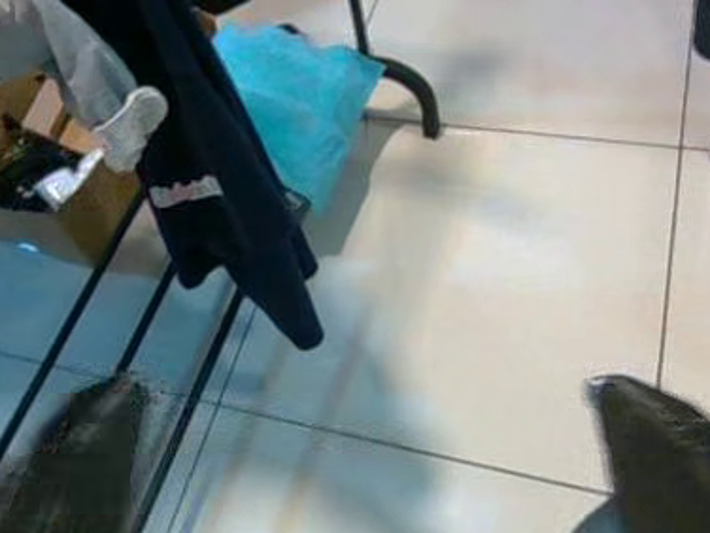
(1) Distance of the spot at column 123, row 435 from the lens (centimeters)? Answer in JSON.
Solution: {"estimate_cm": 9.2}
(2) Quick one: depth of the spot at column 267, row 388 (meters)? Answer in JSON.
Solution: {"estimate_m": 0.998}
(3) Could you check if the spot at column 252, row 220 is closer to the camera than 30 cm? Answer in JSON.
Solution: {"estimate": false}
